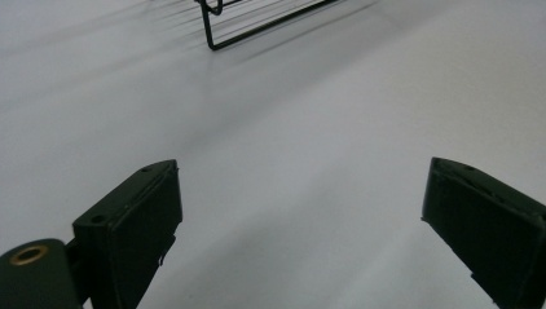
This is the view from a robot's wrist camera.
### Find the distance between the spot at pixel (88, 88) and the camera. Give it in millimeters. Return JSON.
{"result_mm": 195}

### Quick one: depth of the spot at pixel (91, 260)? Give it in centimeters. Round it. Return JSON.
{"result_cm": 6}

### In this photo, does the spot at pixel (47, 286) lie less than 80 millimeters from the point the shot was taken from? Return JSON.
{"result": true}

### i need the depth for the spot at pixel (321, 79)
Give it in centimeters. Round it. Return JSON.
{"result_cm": 21}

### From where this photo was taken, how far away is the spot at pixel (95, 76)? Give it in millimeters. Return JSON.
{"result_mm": 202}

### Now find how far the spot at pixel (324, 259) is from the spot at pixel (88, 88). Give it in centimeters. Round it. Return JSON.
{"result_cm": 19}

